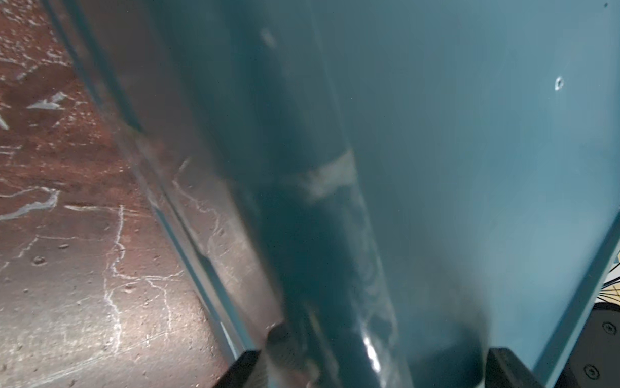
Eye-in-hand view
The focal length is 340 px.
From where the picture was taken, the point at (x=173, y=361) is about eleven inches away.
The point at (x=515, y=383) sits three inches from the camera.
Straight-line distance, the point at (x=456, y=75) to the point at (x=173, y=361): twelve inches.
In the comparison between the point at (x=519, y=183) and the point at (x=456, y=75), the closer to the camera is the point at (x=456, y=75).
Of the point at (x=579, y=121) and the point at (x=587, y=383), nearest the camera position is the point at (x=579, y=121).
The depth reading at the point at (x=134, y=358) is eleven inches.
